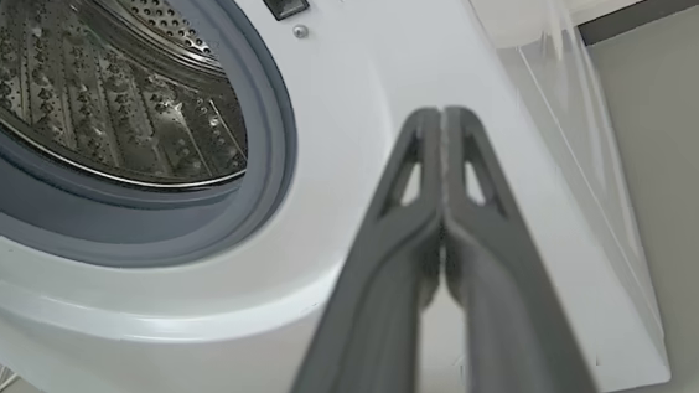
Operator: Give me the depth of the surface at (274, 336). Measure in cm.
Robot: 57.5 centimeters
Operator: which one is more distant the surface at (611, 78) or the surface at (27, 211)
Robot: the surface at (611, 78)
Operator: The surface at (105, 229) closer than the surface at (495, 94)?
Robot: no
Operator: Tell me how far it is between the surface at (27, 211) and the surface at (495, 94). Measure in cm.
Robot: 42.4 centimeters
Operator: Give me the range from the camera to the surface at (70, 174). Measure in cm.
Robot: 62.1 centimeters
